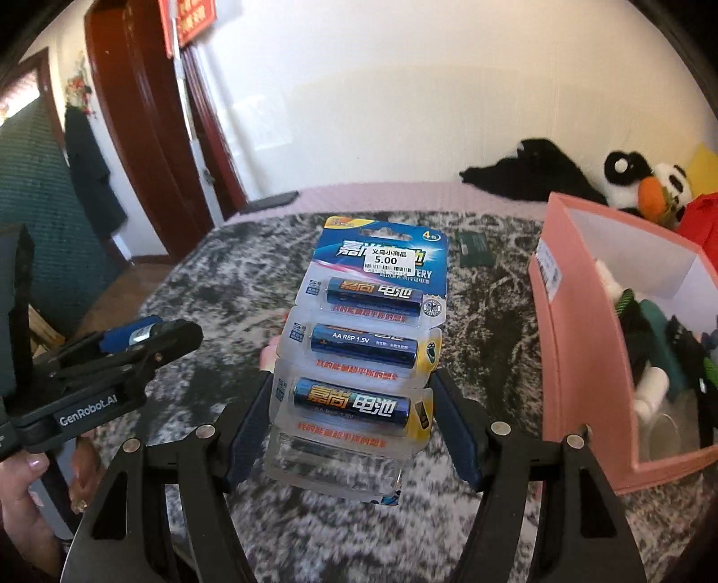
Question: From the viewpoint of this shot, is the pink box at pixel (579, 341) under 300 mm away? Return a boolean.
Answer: True

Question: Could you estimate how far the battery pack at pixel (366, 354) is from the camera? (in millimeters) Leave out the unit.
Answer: 123

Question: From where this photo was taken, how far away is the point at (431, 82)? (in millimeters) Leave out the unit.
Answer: 496

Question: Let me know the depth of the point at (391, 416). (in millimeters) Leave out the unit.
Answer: 106

